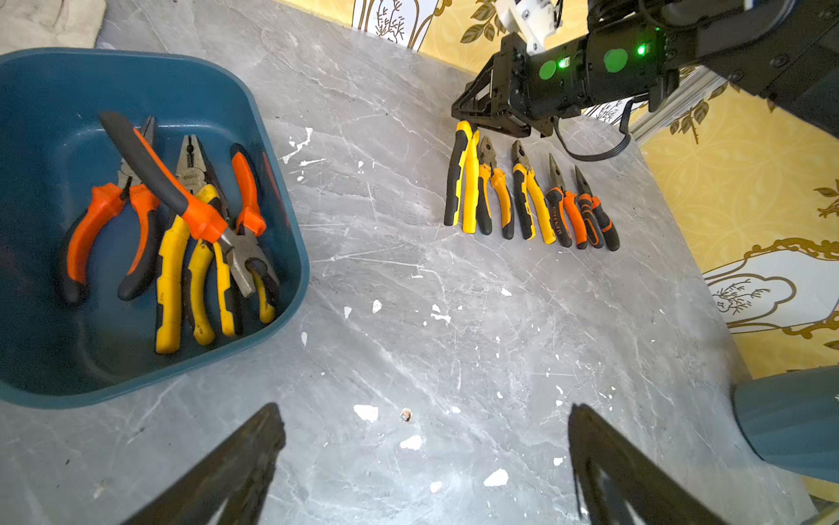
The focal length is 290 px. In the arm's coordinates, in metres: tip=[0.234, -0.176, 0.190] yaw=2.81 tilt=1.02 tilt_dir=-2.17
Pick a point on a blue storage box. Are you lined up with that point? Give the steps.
Blue storage box: pixel (80, 356)
Where the gripper would land if lowered straight down: (335, 422)
Gap right in the image ≈ -0.172 m
Gap up in the image ≈ 0.036 m
Image right, in the arm's axes = (cos(yaw), sin(yaw)) = (cos(2.81), sin(2.81)) = (-0.946, 0.326)
Image up, in the arm's axes = (-sin(yaw), cos(yaw)) = (-0.326, -0.946)
Move = gap right * image right + gap up * image up = -0.172 * (-0.946, 0.326) + 0.036 * (-0.326, -0.946) = (0.151, -0.090) m
Target = tip + move = (0.234, -0.176) + (0.151, -0.090) = (0.385, -0.266) m
Distance to move = sqrt(0.151^2 + (-0.090)^2) = 0.176 m
Lined up (within 0.02 m)? 0.176 >= 0.02, so no
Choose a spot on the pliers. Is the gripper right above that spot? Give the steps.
Pliers: pixel (208, 226)
Where the gripper would land if lowered straight down: (335, 422)
Gap right in the image ≈ -0.116 m
Gap up in the image ≈ 0.119 m
Image right, in the arm's axes = (cos(yaw), sin(yaw)) = (cos(2.81), sin(2.81)) = (-0.946, 0.326)
Image up, in the arm's axes = (-sin(yaw), cos(yaw)) = (-0.326, -0.946)
Move = gap right * image right + gap up * image up = -0.116 * (-0.946, 0.326) + 0.119 * (-0.326, -0.946) = (0.071, -0.150) m
Target = tip + move = (0.234, -0.176) + (0.071, -0.150) = (0.305, -0.326) m
Distance to move = sqrt(0.071^2 + (-0.150)^2) = 0.166 m
Lined up (within 0.02 m)? 0.166 >= 0.02, so no
